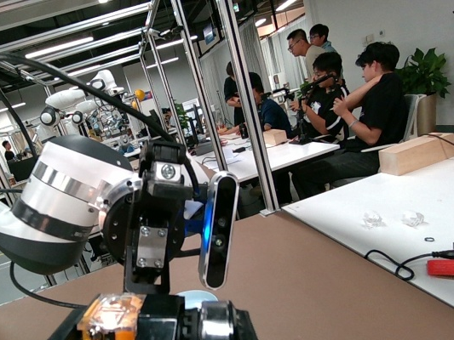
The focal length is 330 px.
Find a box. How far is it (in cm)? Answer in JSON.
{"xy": [416, 153], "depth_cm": 127.0}
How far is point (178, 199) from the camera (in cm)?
27.5
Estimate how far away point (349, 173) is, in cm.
218.8
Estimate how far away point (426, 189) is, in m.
1.102
